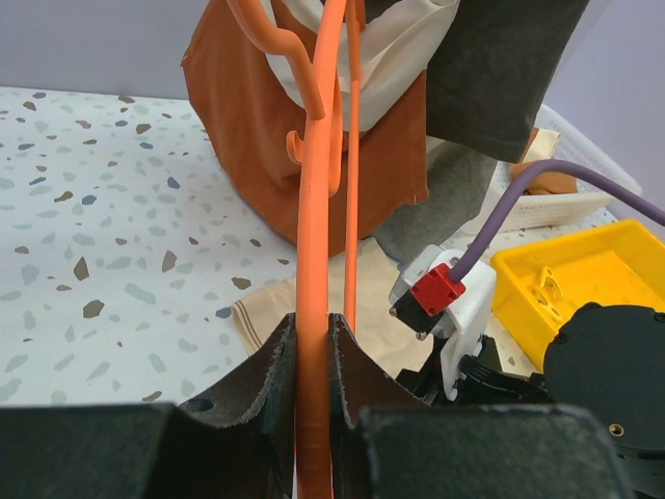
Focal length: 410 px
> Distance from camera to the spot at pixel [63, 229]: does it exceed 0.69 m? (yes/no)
No
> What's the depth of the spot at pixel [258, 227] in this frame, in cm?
Looks like 46.4 cm.
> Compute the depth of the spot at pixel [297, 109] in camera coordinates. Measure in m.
It's about 0.352 m away.
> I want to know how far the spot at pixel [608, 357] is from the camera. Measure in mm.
Close to 149 mm.
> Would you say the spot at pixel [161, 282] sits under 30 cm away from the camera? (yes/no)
No
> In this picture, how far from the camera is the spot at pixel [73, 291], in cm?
The spot at pixel [73, 291] sits about 34.6 cm away.
